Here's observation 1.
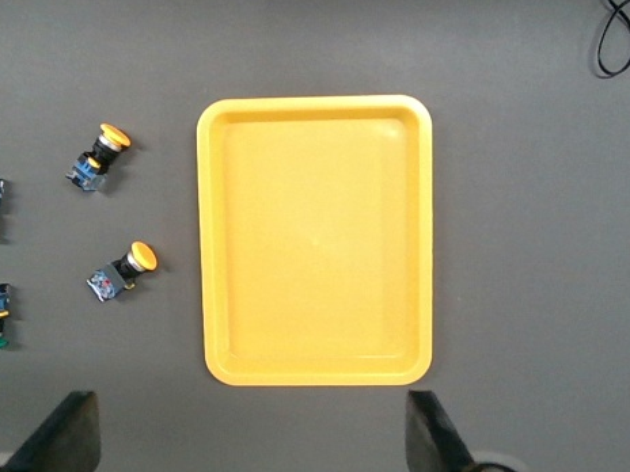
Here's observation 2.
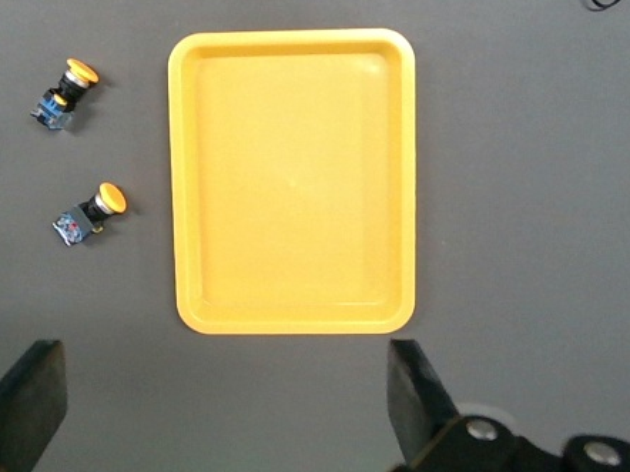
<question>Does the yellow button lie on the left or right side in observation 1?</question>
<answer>Left</answer>
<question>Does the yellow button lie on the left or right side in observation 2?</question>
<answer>Left</answer>
